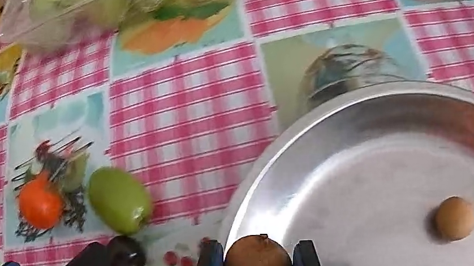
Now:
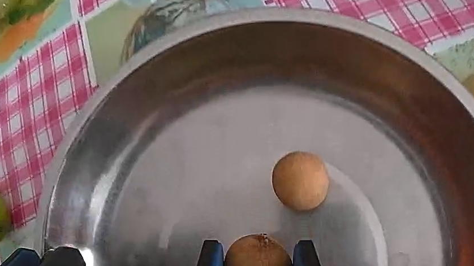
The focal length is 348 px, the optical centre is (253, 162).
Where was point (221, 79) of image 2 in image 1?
[401, 131]
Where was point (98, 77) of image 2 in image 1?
[277, 99]
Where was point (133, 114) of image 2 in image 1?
[331, 142]
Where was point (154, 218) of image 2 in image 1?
[331, 232]
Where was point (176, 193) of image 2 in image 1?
[351, 216]
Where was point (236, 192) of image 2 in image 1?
[400, 221]
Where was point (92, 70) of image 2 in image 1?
[270, 92]
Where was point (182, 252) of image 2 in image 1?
[350, 265]
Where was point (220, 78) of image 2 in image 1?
[401, 130]
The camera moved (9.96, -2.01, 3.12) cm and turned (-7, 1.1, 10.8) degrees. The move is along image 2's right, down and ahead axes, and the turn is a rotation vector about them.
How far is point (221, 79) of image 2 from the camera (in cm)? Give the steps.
In image 1: (401, 131)
Lens distortion: too large to triangulate
Estimated depth ≈ 17.4 cm
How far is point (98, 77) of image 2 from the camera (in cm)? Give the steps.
In image 1: (277, 99)
Lens distortion: too large to triangulate
Estimated depth ≈ 20.3 cm
